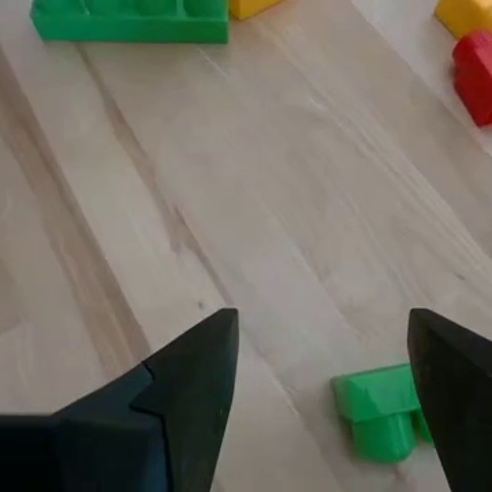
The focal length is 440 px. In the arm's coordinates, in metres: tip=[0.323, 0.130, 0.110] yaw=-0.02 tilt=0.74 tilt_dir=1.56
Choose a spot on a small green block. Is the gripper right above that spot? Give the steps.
Small green block: pixel (379, 407)
Spot straight below the gripper: (305, 376)
Gap right in the image ≈ 0.030 m
Gap up in the image ≈ -0.016 m
Image right, in the arm's axes = (cos(yaw), sin(yaw)) = (cos(-0.02), sin(-0.02)) = (1.000, -0.020)
Image up, in the arm's axes = (-sin(yaw), cos(yaw)) = (0.020, 1.000)
Move = gap right * image right + gap up * image up = 0.030 * (1.000, -0.020) + (-0.016) * (0.020, 1.000) = (0.030, -0.017) m
Target = tip + move = (0.323, 0.130) + (0.030, -0.017) = (0.353, 0.113) m
Length of the move = sqrt(0.030^2 + (-0.017)^2) = 0.034 m
Lined up (within 0.02 m)? 0.034 >= 0.02, so no
